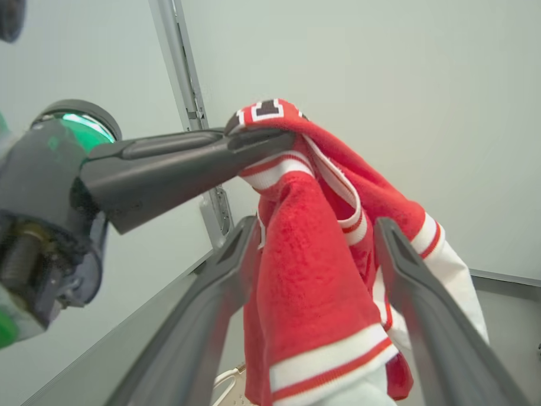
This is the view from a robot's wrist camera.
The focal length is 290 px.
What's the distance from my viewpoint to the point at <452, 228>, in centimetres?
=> About 66.2 cm.
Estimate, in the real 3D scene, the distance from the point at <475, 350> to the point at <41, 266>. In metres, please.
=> My estimate is 0.142 m.
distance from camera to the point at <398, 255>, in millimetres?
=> 85 mm, roughly.
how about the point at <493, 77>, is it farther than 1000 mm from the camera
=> No.
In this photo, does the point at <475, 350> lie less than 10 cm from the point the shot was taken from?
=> Yes.
